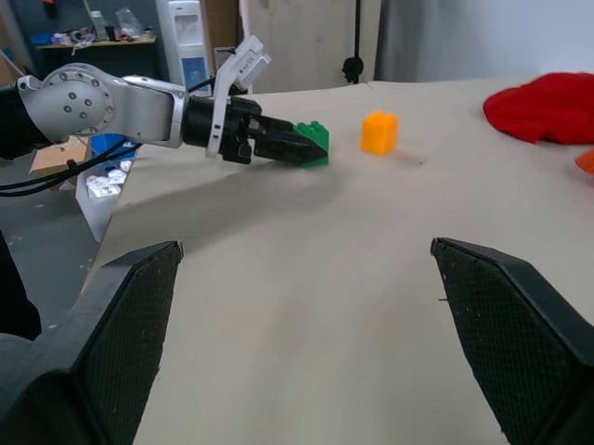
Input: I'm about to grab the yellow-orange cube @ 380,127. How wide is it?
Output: ~4.1 cm.
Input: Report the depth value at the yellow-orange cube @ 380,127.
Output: ~41.3 cm.
